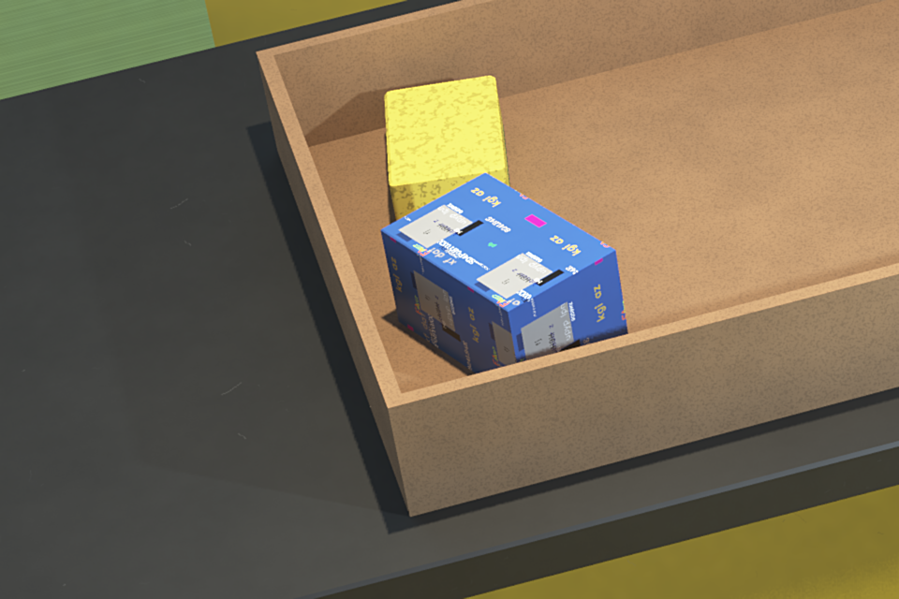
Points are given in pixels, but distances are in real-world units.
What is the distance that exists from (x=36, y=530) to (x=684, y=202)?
44.6cm

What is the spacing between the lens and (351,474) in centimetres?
181.2

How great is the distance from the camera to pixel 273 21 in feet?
12.190

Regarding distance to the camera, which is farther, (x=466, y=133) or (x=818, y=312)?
(x=466, y=133)

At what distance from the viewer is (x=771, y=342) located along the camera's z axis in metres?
1.765

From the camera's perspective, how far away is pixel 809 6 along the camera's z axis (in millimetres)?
2120

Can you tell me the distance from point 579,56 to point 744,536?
2.801 feet

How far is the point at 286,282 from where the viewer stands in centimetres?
197.6

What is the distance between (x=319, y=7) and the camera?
372.7cm

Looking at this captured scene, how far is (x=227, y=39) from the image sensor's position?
12.135 feet

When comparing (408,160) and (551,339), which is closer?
(551,339)

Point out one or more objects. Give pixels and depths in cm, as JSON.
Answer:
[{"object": "box", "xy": [501, 277], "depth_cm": 182.2}]

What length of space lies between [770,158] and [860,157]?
5.5 cm

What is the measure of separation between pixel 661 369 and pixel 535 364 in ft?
0.231

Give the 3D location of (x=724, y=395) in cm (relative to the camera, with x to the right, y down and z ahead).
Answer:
(15.0, 5.2, 177.7)

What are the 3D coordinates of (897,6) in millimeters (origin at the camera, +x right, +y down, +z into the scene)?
(292, -191, 2123)

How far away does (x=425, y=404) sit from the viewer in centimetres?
173.5

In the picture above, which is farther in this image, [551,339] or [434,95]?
[434,95]
